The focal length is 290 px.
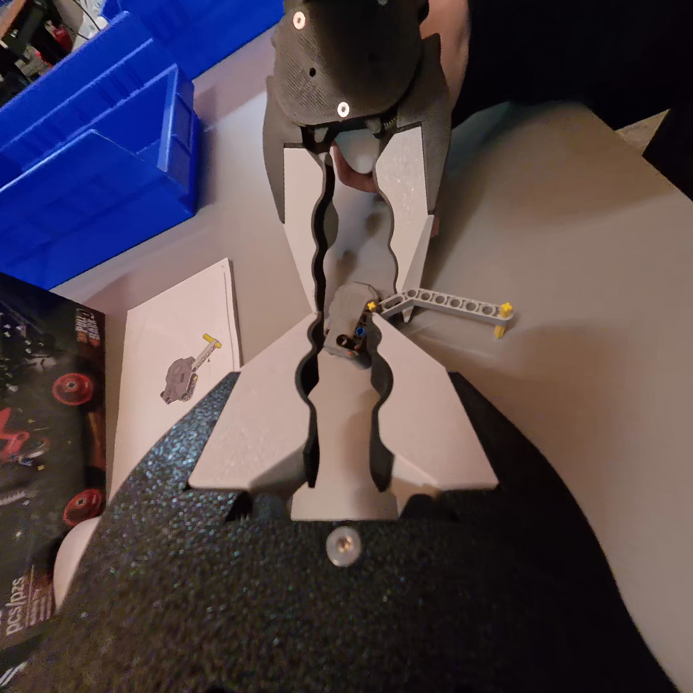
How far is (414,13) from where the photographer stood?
0.411 ft

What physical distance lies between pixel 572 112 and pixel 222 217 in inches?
12.00

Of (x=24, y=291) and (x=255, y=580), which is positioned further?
(x=24, y=291)

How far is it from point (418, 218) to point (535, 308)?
0.086m

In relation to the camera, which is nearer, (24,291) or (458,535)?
(458,535)

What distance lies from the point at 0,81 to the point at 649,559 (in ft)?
12.451

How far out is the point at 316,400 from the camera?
0.197 metres

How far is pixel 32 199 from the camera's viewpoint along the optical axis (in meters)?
0.264

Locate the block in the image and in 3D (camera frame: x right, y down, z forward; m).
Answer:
(347,337), at (0.000, -0.005, 0.170)

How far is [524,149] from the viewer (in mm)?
206

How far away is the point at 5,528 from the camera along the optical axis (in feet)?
0.572

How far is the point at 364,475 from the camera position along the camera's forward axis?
170 mm

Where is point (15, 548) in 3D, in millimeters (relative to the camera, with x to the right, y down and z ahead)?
(-198, 121, 174)

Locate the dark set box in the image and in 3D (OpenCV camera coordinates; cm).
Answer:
[37,412], at (-23.0, 4.9, 21.7)

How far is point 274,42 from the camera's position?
0.476 feet

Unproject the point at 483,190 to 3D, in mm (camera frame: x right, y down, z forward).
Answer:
(97, -111, 207)

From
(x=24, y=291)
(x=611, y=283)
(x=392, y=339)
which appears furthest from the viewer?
(x=24, y=291)

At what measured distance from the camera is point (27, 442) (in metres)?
0.203

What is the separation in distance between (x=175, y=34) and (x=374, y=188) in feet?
1.552
